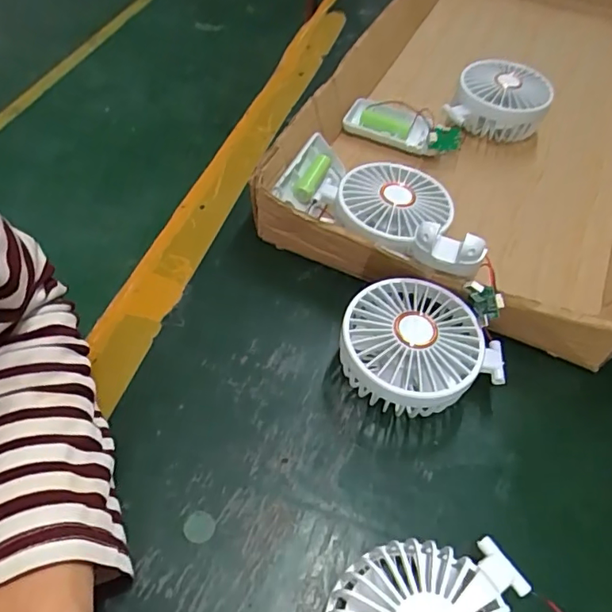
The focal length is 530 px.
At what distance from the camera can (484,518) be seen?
0.303 meters

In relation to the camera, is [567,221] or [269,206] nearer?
[269,206]

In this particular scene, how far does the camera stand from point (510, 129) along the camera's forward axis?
0.505 metres

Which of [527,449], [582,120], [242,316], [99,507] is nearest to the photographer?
[99,507]

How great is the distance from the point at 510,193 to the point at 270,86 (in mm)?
262

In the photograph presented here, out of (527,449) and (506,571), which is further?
(527,449)

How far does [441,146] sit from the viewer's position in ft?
1.588

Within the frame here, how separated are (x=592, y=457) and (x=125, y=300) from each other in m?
0.325

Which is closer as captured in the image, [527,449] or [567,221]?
[527,449]

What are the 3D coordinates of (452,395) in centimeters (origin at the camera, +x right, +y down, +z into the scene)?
(8.4, 5.1, 30.6)

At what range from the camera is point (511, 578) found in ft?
0.855

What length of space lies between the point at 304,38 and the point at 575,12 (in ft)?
1.110

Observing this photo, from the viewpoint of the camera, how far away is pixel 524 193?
48.2 centimetres

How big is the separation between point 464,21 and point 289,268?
0.448 m

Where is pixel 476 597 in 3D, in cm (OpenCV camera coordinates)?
(7.7, 13.1, 23.9)

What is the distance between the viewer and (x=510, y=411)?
345 mm

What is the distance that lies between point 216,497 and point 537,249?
320mm

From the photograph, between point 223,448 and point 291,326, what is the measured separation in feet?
0.325

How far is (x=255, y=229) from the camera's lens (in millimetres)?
418

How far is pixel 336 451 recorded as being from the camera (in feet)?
1.060

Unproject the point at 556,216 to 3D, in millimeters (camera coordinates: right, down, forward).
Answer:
(219, -78, 465)

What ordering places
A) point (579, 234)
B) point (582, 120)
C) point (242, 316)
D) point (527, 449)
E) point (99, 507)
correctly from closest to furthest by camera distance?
point (99, 507)
point (527, 449)
point (242, 316)
point (579, 234)
point (582, 120)

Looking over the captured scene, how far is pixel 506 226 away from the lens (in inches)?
17.78
